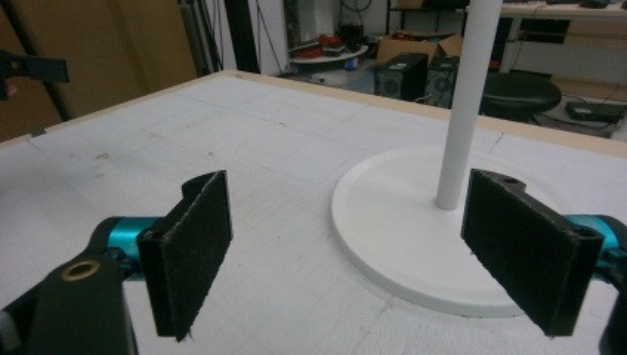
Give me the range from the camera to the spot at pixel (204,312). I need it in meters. It's roughly 0.226m from the lens.
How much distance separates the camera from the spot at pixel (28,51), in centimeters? About 145.1cm.
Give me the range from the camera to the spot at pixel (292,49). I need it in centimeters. About 299.5cm from the camera.
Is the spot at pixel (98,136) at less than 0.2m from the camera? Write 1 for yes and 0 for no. 0
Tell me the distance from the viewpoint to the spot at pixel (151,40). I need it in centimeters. Roughly 178.6cm from the viewpoint.
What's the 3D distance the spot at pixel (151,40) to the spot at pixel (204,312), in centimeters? ~196.4cm
